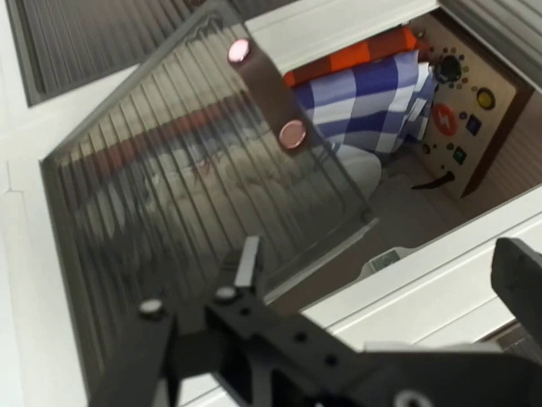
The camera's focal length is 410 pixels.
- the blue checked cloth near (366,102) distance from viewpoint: 42.8 cm.
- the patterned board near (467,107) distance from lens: 42.1 cm.
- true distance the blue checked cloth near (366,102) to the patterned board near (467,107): 10.6 cm.
